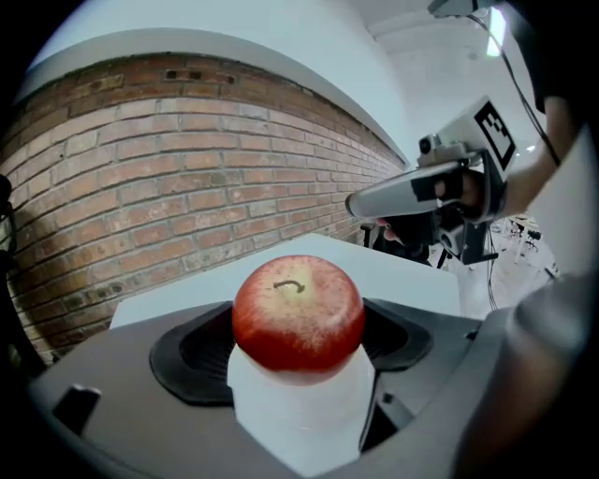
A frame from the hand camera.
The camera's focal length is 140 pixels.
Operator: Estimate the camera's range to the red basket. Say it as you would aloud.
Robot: Not in view.
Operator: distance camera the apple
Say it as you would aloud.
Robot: Fifty-four millimetres.
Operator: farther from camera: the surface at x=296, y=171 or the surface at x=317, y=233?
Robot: The surface at x=317, y=233.
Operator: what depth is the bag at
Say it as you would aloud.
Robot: Bag not visible.
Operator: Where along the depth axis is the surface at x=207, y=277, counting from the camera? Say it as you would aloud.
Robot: Three hundred seventy millimetres.
